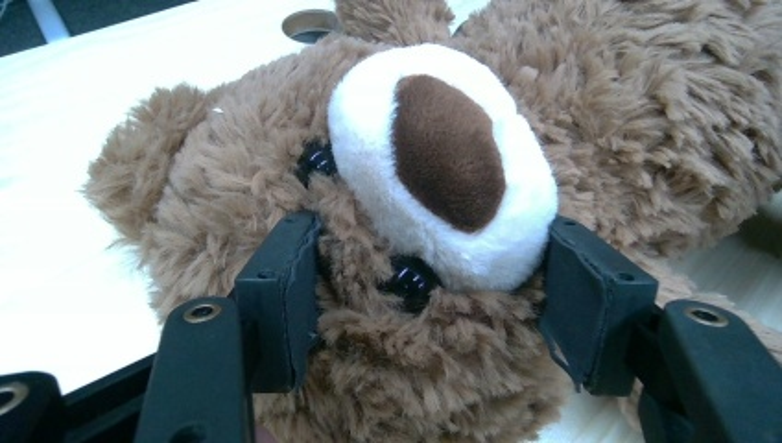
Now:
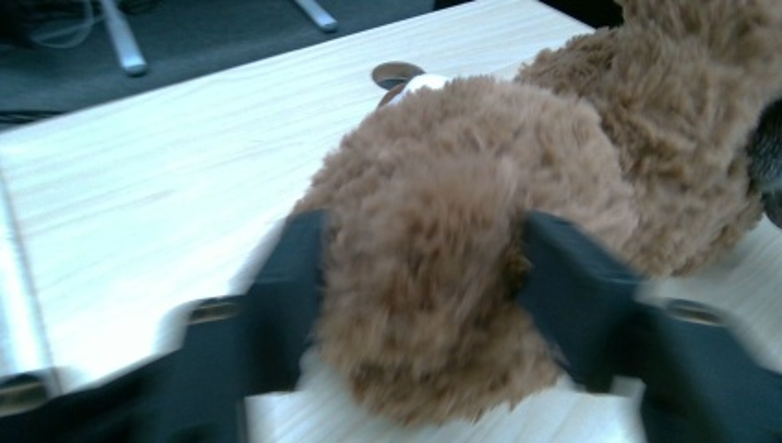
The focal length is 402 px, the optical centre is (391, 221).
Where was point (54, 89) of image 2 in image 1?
out of view
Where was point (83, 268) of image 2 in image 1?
out of view
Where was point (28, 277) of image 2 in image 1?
out of view
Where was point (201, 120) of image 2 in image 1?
[60, 92]
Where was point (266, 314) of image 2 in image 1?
on the gripper
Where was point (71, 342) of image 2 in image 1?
out of view
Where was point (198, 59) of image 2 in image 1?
hidden
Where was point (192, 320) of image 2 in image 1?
on the gripper
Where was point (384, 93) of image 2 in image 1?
[292, 46]
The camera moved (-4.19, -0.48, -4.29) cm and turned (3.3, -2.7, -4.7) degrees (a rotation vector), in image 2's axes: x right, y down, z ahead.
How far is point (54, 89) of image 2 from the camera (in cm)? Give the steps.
In image 1: out of view, so can't triangulate
Estimated depth ≈ 132.0 cm
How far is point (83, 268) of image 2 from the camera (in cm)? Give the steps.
In image 1: out of view, so can't triangulate
Estimated depth ≈ 21.5 cm
